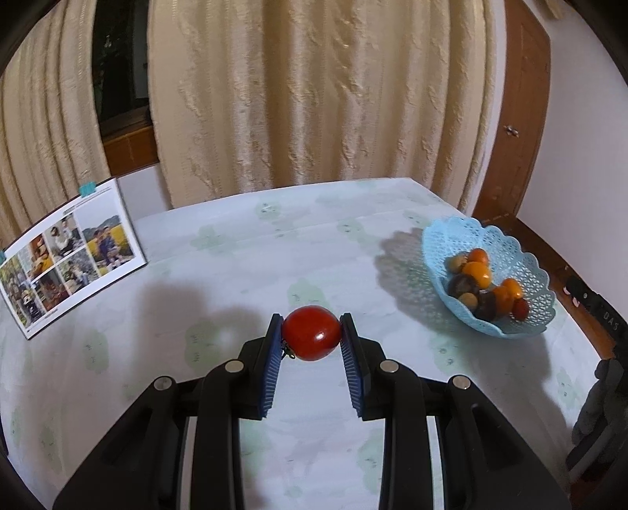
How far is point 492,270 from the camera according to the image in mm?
301

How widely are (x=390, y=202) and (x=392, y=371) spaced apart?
43.2 cm

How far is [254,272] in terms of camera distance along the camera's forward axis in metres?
0.304

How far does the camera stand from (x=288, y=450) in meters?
0.150

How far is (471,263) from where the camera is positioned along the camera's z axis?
10.69 inches

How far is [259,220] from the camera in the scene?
0.393m

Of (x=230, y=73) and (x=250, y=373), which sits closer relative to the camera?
(x=250, y=373)

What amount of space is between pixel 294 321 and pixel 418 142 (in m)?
0.874

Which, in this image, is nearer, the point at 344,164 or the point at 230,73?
the point at 230,73

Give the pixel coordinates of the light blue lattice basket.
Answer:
(526, 271)

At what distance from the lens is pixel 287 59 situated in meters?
0.412

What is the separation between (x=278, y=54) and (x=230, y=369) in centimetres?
66.5

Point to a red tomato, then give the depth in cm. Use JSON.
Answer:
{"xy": [311, 332], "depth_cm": 10.8}

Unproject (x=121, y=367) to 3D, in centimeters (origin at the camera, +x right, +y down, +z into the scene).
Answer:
(-21.0, 11.9, 18.5)

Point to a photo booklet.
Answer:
(67, 259)

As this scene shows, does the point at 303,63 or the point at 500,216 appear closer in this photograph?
the point at 303,63

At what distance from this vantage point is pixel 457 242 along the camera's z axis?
32.3cm

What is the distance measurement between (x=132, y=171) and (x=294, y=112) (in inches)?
19.16

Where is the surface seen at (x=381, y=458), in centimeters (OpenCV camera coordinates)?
(5.7, 16.3, 14.2)

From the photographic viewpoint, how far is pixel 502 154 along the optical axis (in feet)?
3.683

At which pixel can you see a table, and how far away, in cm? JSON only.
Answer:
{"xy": [236, 255], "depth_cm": 32.8}
